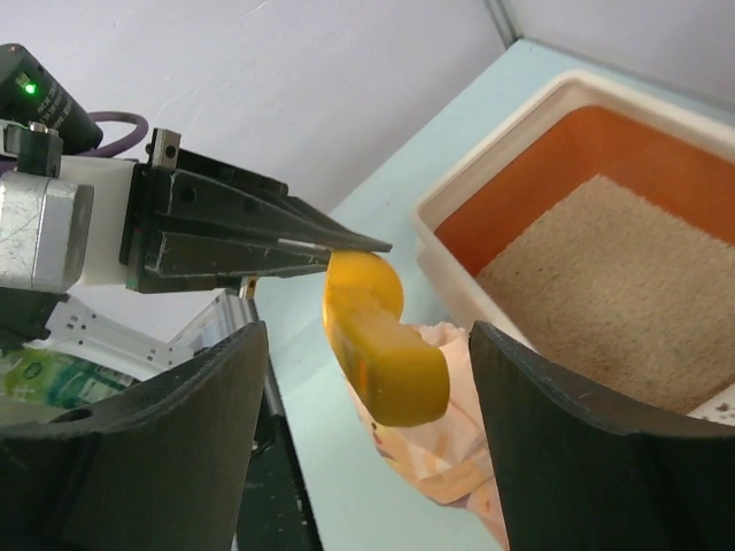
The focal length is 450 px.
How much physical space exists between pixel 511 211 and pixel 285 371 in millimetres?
438

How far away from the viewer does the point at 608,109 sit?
477mm

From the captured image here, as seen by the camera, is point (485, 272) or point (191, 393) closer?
point (191, 393)

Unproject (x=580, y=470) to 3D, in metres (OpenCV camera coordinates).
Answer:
(0.033, 0.030, 0.070)

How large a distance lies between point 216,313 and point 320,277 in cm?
28.5

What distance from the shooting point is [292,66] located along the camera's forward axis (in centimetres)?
75.3

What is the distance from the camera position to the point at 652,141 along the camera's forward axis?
1.475 ft

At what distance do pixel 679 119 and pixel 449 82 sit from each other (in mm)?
580

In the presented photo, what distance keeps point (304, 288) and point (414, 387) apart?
0.684 m

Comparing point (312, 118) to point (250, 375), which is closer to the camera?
point (250, 375)

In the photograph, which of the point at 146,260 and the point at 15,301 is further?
the point at 15,301

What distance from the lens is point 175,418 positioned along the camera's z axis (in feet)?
0.260

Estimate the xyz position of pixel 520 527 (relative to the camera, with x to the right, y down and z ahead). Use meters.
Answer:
(0.033, 0.056, 0.100)

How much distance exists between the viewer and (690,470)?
0.049 m

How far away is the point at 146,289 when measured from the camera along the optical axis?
0.217 meters

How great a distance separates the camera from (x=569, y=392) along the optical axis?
86 millimetres

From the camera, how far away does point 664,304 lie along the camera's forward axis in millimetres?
448

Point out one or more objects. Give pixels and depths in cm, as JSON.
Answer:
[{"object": "litter box", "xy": [482, 155], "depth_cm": 49.6}]
